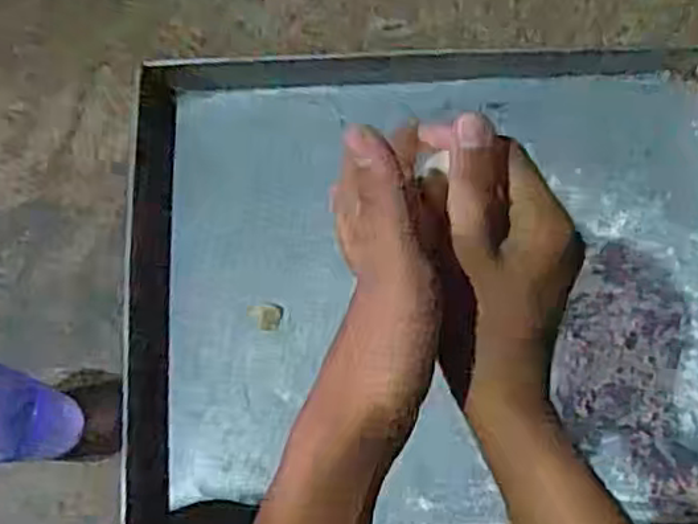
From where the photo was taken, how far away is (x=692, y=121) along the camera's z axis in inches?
29.69

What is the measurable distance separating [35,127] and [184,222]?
0.589ft

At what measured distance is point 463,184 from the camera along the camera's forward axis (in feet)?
1.261

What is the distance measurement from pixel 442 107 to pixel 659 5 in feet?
0.818

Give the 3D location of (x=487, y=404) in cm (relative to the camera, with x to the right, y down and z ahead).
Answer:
(6.3, 6.5, 38.0)

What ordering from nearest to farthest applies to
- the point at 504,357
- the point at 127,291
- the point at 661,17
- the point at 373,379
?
the point at 373,379 < the point at 504,357 < the point at 127,291 < the point at 661,17

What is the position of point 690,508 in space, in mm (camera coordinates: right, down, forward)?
(285, 205, 672)

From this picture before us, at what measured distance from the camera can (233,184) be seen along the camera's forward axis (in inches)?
30.94

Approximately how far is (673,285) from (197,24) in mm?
510

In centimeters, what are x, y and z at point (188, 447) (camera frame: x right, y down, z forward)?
(-13.5, 15.9, 73.4)

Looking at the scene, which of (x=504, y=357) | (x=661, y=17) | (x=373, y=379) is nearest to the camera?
(x=373, y=379)

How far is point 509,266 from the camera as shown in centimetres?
38.8

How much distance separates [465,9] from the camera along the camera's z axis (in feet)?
2.718

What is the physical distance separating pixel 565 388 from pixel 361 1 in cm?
42.1

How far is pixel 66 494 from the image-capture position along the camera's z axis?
767mm

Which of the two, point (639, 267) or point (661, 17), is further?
point (661, 17)

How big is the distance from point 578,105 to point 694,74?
0.107 meters

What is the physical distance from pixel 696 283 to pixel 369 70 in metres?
0.360

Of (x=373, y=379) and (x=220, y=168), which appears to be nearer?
(x=373, y=379)

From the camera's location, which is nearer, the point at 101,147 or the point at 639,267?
the point at 639,267

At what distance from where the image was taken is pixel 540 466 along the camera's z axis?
36.5 centimetres

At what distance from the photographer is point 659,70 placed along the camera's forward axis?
0.763 m

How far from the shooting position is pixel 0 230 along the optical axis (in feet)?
2.666
